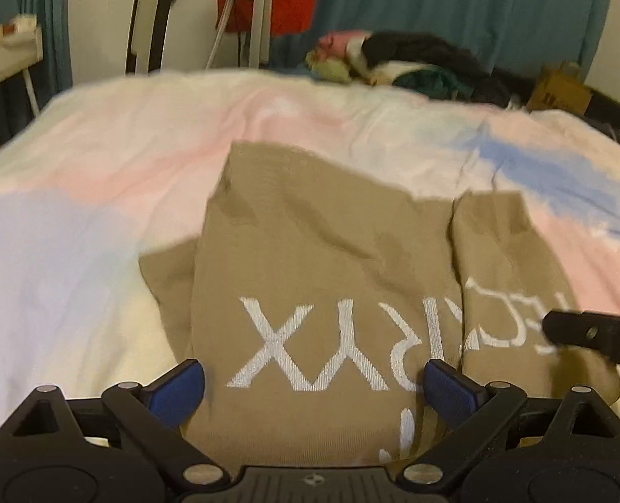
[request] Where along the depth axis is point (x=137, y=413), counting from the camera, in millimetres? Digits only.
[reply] 79
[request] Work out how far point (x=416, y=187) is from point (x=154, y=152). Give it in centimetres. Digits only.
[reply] 27
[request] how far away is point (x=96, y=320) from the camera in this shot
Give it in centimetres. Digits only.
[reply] 20
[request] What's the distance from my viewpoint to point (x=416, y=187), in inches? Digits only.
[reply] 14
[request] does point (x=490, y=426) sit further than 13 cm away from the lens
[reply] no
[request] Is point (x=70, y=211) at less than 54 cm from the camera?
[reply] yes
